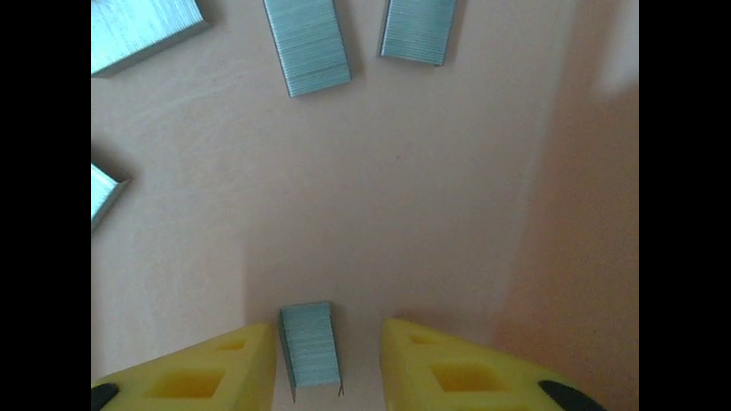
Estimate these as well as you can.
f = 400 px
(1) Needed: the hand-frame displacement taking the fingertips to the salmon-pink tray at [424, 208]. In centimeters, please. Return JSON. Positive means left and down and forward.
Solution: {"left_cm": -2.2, "down_cm": -3.0, "forward_cm": 0.9}
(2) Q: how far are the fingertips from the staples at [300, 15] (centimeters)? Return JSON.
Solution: {"result_cm": 7.0}
